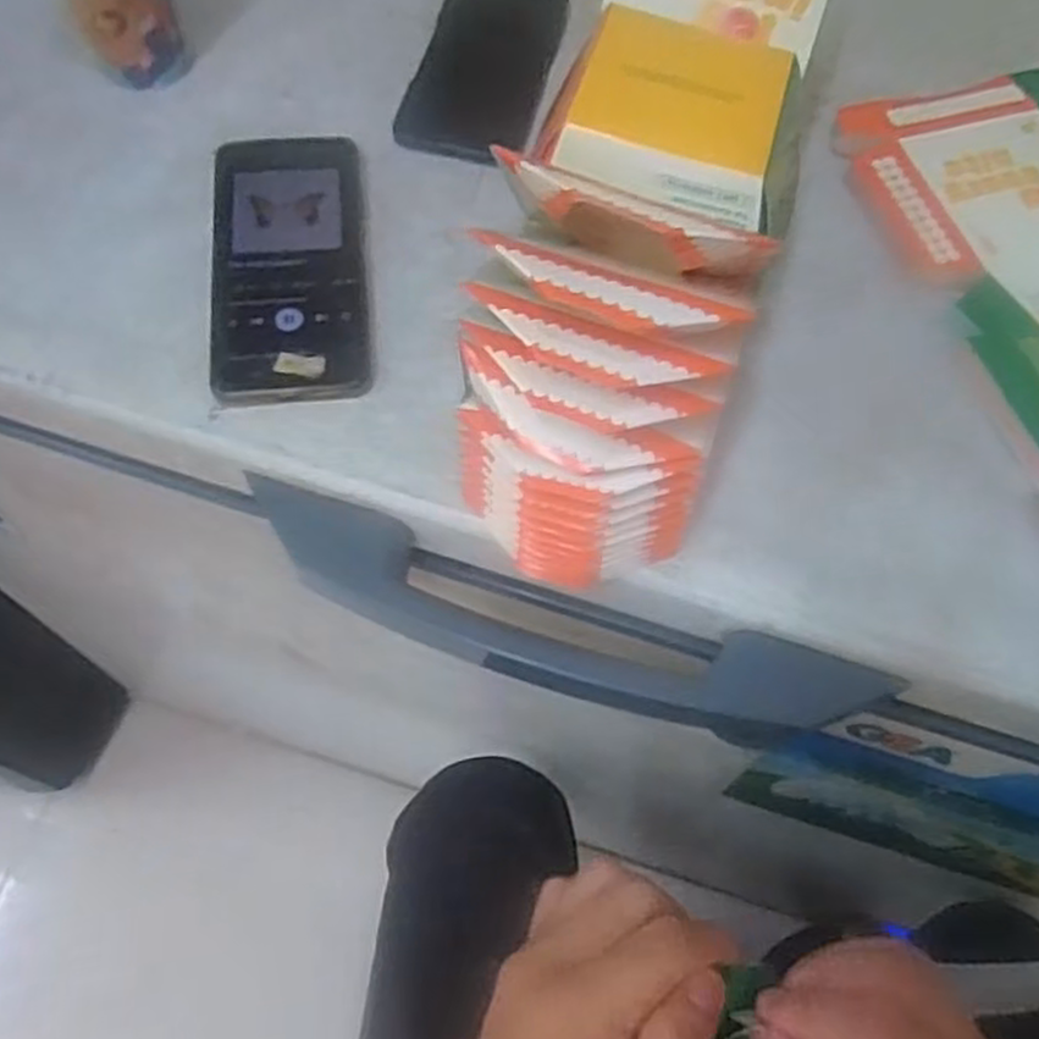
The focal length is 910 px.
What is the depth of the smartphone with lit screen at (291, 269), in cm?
48.3
